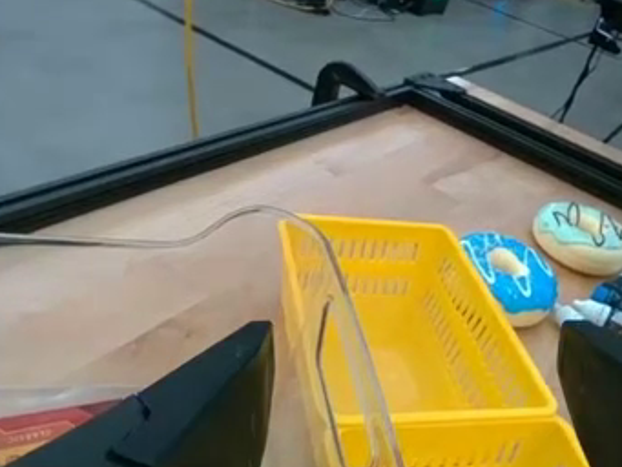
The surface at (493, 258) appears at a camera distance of 40.9 centimeters.
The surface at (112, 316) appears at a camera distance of 34.0 centimeters.
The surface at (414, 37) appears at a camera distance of 423.7 centimeters.
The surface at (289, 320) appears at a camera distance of 32.9 centimeters.
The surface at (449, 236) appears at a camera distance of 36.7 centimeters.
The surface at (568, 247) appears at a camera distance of 46.0 centimeters.
